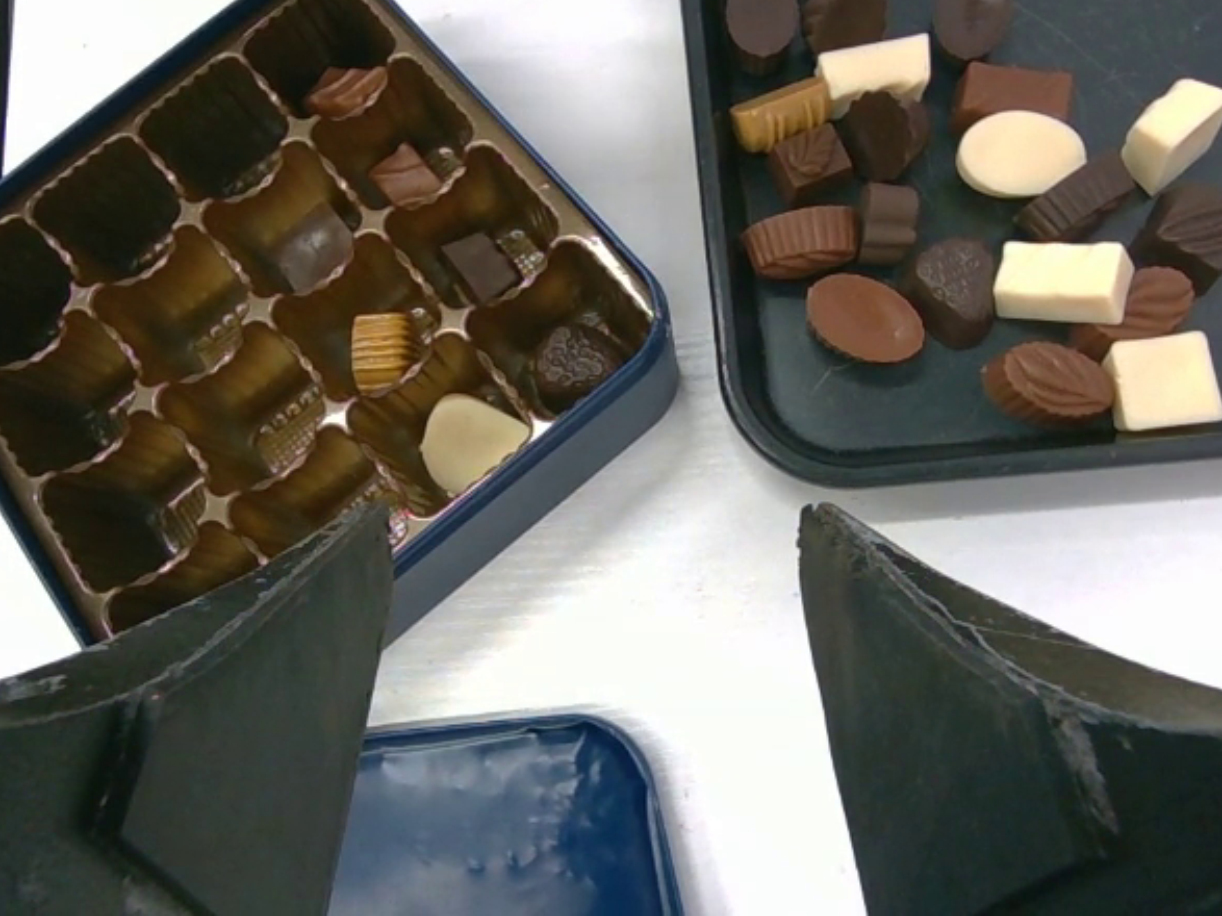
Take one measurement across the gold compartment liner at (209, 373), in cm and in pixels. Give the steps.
Real span: about 18.0 cm
Endpoints: (25, 517), (511, 138)
Span in the image = sqrt((511 - 25)^2 + (517 - 138)^2) = 616 px
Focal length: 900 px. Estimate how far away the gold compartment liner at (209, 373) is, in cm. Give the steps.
Depth = focal length * real span / span in the image = 900 * 18.0 / 616 = 26.3 cm
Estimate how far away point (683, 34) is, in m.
0.302
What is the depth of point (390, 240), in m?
0.273
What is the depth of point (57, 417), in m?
0.299
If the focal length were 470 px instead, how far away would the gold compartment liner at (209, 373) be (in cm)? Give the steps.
Depth = focal length * real span / span in the image = 470 * 18.0 / 616 = 13.7 cm
